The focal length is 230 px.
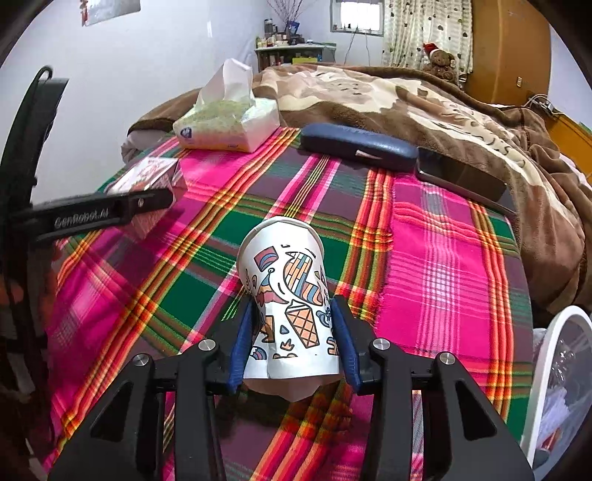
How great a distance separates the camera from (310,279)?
0.335 feet

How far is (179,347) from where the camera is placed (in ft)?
0.411

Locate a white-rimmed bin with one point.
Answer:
(555, 369)

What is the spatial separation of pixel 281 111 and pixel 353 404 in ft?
2.001

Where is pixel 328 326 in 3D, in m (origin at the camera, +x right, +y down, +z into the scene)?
(0.017, 0.035, 0.093)

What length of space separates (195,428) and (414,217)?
8.48 inches

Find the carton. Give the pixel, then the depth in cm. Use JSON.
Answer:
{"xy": [148, 177], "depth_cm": 16.4}

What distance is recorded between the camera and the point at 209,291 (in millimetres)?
153

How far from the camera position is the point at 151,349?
12.4 cm

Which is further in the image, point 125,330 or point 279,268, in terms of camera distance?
point 125,330

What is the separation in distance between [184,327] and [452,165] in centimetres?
34.5

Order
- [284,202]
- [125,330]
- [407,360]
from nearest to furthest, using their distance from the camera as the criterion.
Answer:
[407,360], [125,330], [284,202]

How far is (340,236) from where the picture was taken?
0.180 meters

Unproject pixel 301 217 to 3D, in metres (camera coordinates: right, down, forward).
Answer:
(0.010, -0.024, 0.196)

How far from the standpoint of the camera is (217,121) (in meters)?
0.263

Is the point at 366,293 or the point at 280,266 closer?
the point at 280,266

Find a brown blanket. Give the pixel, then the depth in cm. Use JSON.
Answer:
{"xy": [407, 100], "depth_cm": 69.0}

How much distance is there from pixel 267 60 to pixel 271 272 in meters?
2.554

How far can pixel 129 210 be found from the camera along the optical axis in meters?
0.115

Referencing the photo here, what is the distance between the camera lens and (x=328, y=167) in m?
0.247

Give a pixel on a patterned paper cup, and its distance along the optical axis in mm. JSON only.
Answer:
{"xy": [288, 296], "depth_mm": 94}
